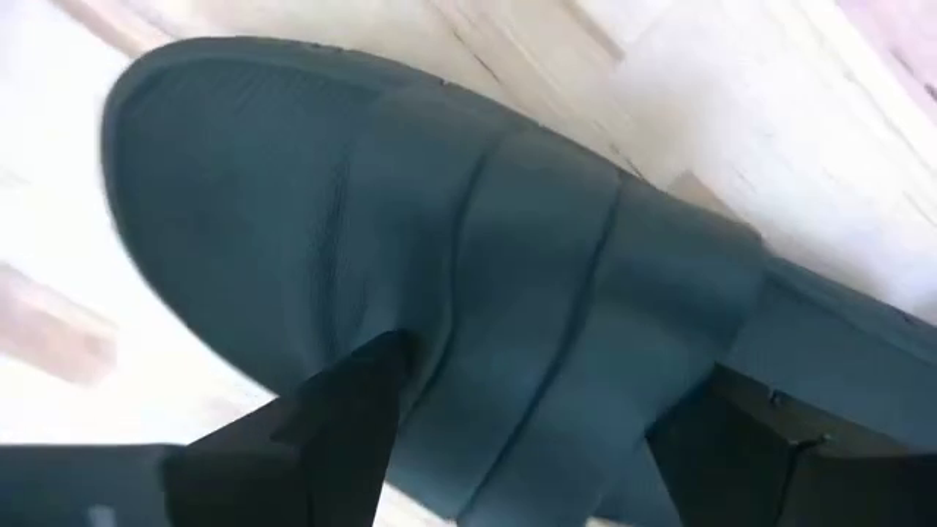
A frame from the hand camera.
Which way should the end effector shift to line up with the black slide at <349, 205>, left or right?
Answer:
Left.
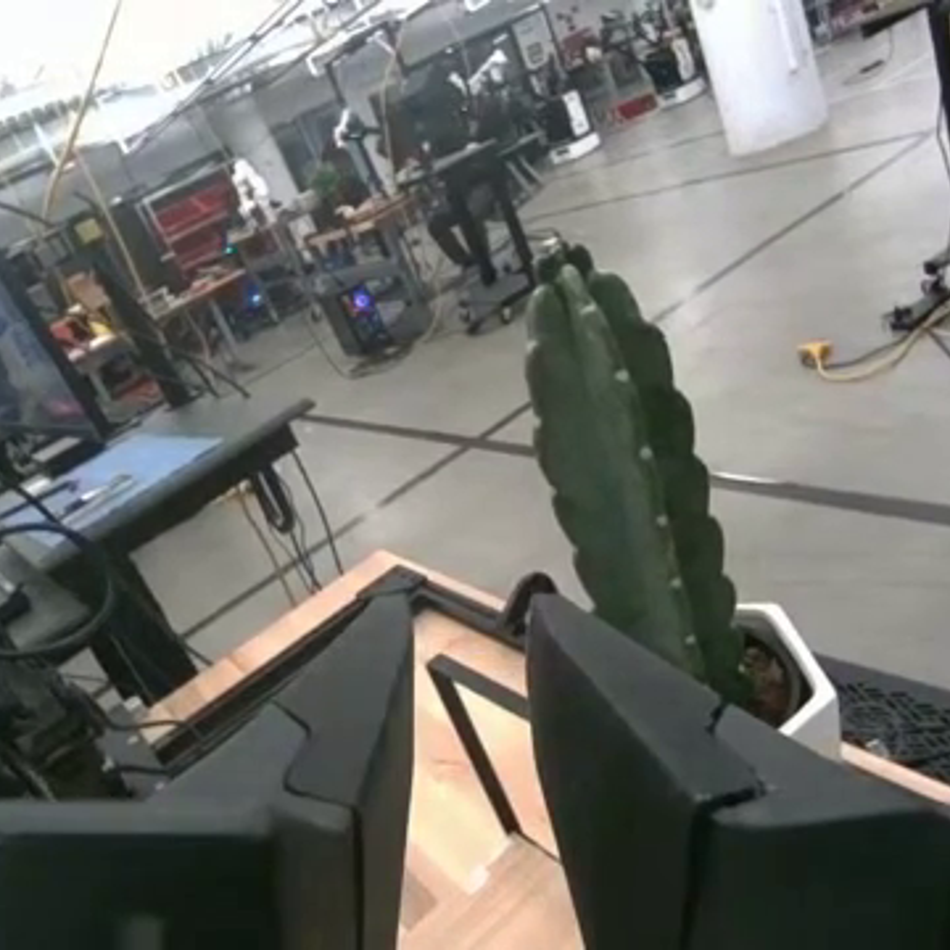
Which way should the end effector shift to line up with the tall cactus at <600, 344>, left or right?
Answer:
Right.
